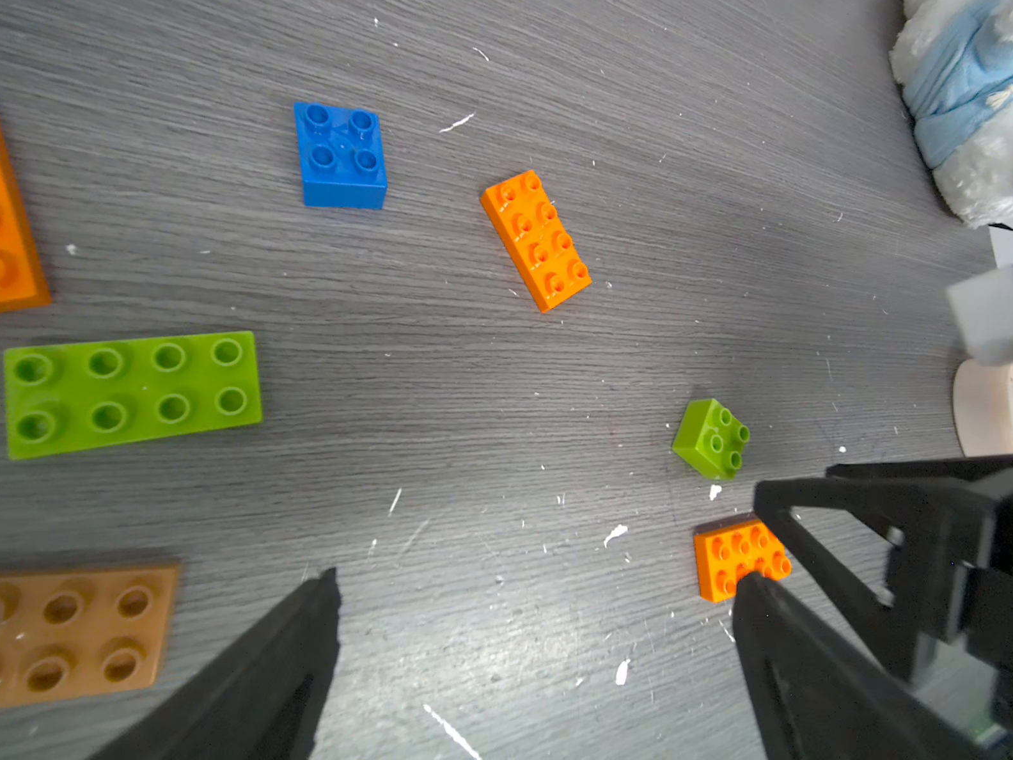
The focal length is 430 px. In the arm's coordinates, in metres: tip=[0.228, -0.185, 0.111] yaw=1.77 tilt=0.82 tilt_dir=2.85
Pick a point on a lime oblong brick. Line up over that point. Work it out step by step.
Lime oblong brick: pixel (132, 394)
Where the gripper would land: (424, 543)
Gap right in the image ≈ -0.100 m
Gap up in the image ≈ 0.051 m
Image right, in the arm's axes = (cos(yaw), sin(yaw)) = (cos(1.77), sin(1.77)) = (-0.198, 0.980)
Image up, in the arm's axes = (-sin(yaw), cos(yaw)) = (-0.980, -0.198)
Move = gap right × image right + gap up × image up = -0.100 × (-0.198, 0.980) + 0.051 × (-0.980, -0.198) = (-0.030, -0.108) m
New position = tip + move = (0.228, -0.185) + (-0.030, -0.108) = (0.198, -0.293) m
Length of the move = √((-0.030)² + (-0.108)²) = 0.112 m
Lined up already (within 0.02 m)? 0.112 ≥ 0.02, so no
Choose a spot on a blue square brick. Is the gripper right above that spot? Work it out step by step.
Blue square brick: pixel (341, 156)
Where the gripper would land: (424, 543)
Gap right in the image ≈ -0.047 m
Gap up in the image ≈ 0.142 m
Image right, in the arm's axes = (cos(yaw), sin(yaw)) = (cos(1.77), sin(1.77)) = (-0.198, 0.980)
Image up, in the arm's axes = (-sin(yaw), cos(yaw)) = (-0.980, -0.198)
Move = gap right × image right + gap up × image up = -0.047 × (-0.198, 0.980) + 0.142 × (-0.980, -0.198) = (-0.130, -0.074) m
New position = tip + move = (0.228, -0.185) + (-0.130, -0.074) = (0.098, -0.259) m
Length of the move = √((-0.130)² + (-0.074)²) = 0.150 m
Lined up (within 0.02 m)? 0.150 ≥ 0.02, so no
